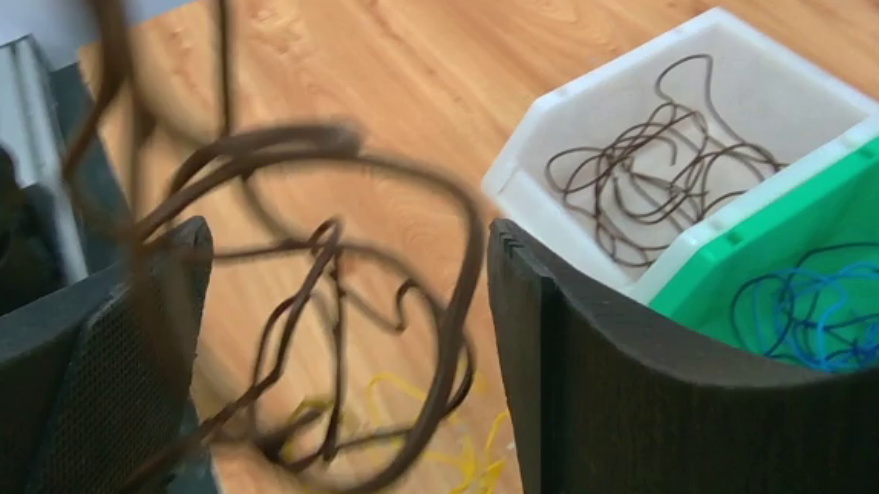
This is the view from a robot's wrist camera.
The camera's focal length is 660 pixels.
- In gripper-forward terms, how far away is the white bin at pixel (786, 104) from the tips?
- approximately 18.6 centimetres
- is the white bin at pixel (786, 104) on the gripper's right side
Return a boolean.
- true
